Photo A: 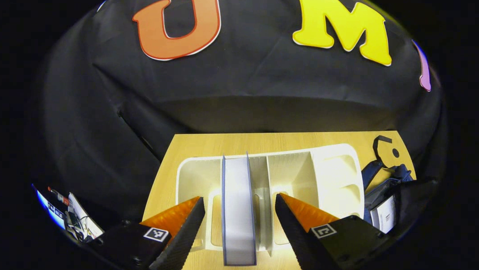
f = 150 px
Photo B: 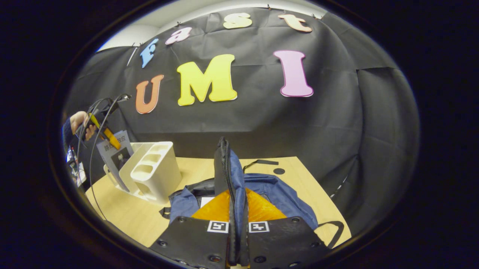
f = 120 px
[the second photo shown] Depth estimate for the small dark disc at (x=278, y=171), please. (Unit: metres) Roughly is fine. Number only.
0.55
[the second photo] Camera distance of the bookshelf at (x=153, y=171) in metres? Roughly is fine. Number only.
0.30
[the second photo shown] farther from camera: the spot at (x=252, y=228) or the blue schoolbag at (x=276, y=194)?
blue schoolbag at (x=276, y=194)
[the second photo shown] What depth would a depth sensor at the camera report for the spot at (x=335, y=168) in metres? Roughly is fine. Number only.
0.56
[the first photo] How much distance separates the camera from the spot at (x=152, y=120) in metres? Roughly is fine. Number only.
0.53
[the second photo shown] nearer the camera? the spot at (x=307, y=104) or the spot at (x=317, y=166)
spot at (x=307, y=104)
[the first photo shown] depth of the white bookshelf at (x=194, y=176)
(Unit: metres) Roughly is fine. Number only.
0.26
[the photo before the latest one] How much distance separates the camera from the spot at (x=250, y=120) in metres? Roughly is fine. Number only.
0.47
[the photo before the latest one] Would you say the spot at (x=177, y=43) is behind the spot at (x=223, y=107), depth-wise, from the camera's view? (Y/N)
N
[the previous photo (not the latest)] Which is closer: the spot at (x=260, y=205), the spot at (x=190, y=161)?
spot at (x=190, y=161)
